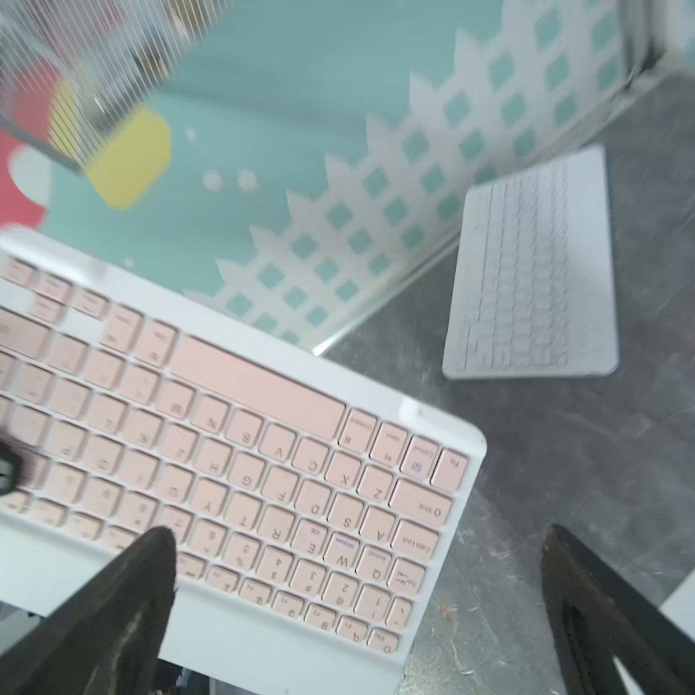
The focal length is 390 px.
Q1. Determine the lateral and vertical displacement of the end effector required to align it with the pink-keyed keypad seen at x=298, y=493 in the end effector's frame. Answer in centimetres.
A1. left by 3.2 centimetres, down by 7.4 centimetres

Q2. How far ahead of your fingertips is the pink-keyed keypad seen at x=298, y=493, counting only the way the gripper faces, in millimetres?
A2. 87 millimetres

